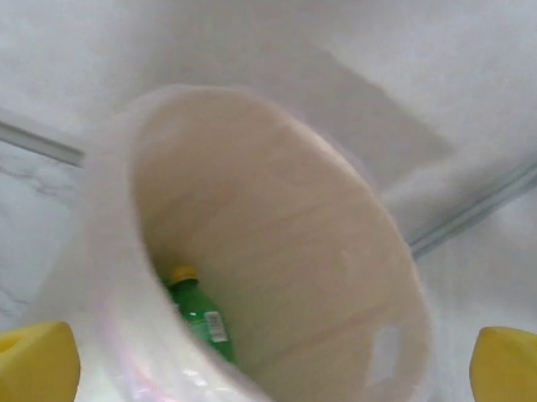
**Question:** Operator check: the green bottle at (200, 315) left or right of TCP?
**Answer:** Left, as far as I can tell.

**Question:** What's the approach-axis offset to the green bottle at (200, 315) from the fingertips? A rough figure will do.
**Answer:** About 29 cm.

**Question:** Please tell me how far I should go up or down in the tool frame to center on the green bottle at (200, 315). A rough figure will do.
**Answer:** It's 27 cm down.

